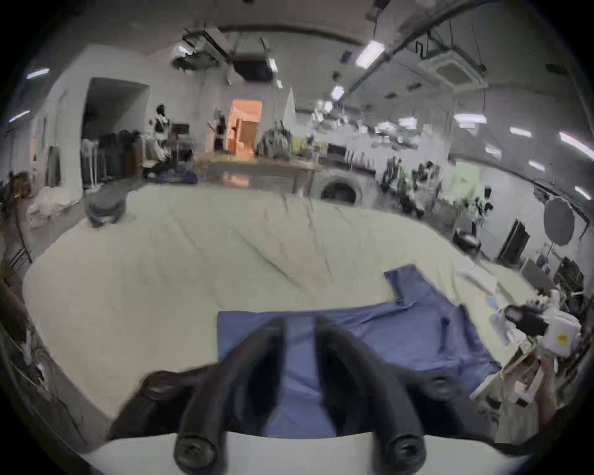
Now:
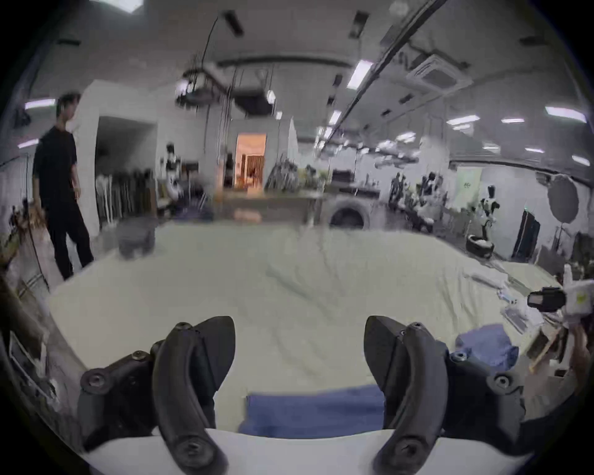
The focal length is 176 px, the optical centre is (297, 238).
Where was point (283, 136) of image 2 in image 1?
[281, 105]
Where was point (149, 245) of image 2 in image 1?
[120, 213]
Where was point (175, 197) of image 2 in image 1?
[162, 158]
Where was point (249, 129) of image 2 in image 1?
[246, 95]
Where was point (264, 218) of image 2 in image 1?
[251, 183]
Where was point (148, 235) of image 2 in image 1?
[120, 202]
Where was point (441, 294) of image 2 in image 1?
[434, 289]
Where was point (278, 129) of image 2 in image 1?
[276, 98]
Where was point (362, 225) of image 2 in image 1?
[353, 202]
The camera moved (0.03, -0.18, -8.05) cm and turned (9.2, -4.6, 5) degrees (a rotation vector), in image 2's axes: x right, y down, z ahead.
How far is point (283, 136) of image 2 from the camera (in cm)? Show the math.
Same point in image 1: (281, 105)
Lens distortion: too large to triangulate
Depth by eye ≈ 576.1 cm
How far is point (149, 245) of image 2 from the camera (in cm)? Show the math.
Same point in image 1: (120, 213)
Lens distortion: too large to triangulate
Depth by eye ≈ 55.0 cm
